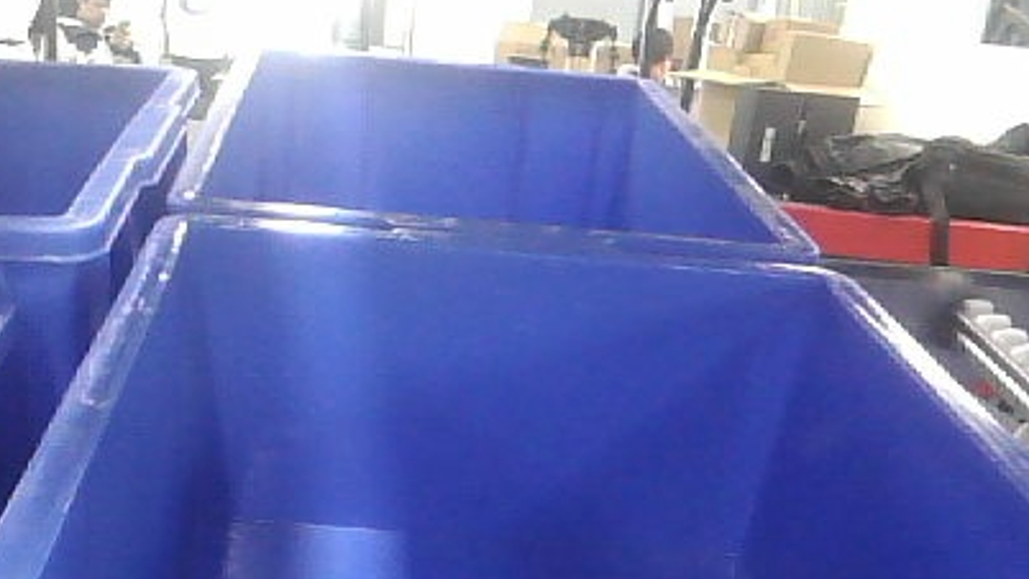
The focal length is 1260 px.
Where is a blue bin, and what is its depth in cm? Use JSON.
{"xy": [328, 139], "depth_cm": 101.9}
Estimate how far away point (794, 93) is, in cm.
271.7
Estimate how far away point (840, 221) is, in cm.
245.4
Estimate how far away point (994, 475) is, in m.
0.47
